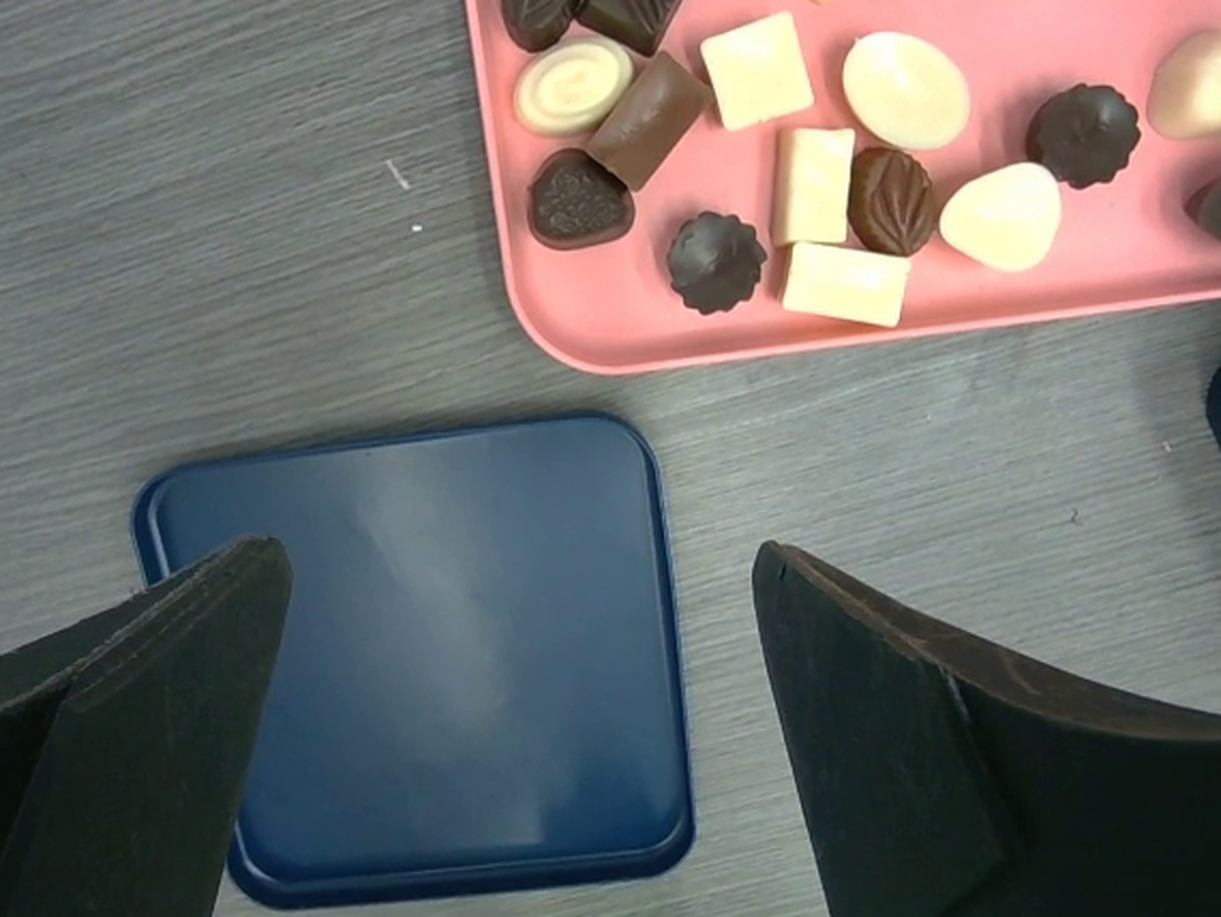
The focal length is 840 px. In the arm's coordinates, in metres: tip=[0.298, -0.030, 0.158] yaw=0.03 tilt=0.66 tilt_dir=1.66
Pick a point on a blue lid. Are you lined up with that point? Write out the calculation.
Blue lid: at (418, 663)
Going straight down, the gripper lands at: (541, 418)
Offset right in the picture ≈ -0.046 m
Offset up in the picture ≈ -0.094 m
Picture right, in the arm's axes = (cos(yaw), sin(yaw)) = (cos(0.03), sin(0.03)) = (1.000, 0.030)
Picture up, in the arm's axes = (-sin(yaw), cos(yaw)) = (-0.030, 1.000)
Move = offset right * picture right + offset up * picture up = -0.046 * (1.000, 0.030) + (-0.094) * (-0.030, 1.000) = (-0.043, -0.095) m
Target = tip + move = (0.298, -0.030) + (-0.043, -0.095) = (0.255, -0.125) m
Length of the move = sqrt((-0.043)^2 + (-0.095)^2) = 0.104 m
Lined up (within 0.02 m)? 0.104 >= 0.02, so no
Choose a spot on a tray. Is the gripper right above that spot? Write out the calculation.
Tray: at (1050, 298)
Going straight down, the gripper lands at: (541, 418)
Offset right in the picture ≈ 0.164 m
Offset up in the picture ≈ 0.040 m
Picture right, in the arm's axes = (cos(yaw), sin(yaw)) = (cos(0.03), sin(0.03)) = (1.000, 0.030)
Picture up, in the arm's axes = (-sin(yaw), cos(yaw)) = (-0.030, 1.000)
Move = offset right * picture right + offset up * picture up = 0.164 * (1.000, 0.030) + 0.040 * (-0.030, 1.000) = (0.163, 0.045) m
Target = tip + move = (0.298, -0.030) + (0.163, 0.045) = (0.461, 0.015) m
Length of the move = sqrt(0.163^2 + 0.045^2) = 0.169 m
Lined up (within 0.02 m)? 0.169 >= 0.02, so no
